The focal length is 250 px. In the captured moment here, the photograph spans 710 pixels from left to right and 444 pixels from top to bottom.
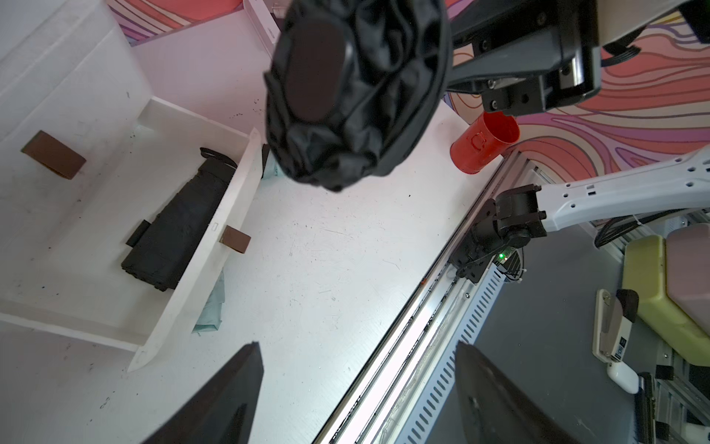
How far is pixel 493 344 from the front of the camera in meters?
0.458

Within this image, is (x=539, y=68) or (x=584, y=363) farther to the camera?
(x=584, y=363)

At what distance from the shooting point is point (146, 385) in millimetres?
317

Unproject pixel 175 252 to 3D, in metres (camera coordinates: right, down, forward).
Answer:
(-0.202, 0.036, 0.276)

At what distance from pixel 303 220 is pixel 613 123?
0.681 m

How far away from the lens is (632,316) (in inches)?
19.81

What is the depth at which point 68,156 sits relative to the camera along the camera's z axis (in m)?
0.209

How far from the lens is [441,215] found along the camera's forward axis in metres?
0.536

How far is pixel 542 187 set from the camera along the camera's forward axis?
16.09 inches

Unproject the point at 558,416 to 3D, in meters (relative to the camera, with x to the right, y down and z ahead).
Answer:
(0.359, 0.330, 0.439)

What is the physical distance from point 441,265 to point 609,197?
0.264 meters

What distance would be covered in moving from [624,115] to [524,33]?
584mm

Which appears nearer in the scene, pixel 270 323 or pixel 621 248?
pixel 270 323

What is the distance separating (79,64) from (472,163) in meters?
0.613

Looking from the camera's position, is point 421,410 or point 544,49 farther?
point 421,410

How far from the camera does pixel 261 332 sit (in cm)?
37.1

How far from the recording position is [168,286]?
0.273 m

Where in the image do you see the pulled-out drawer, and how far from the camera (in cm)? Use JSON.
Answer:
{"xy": [184, 292], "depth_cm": 24.1}
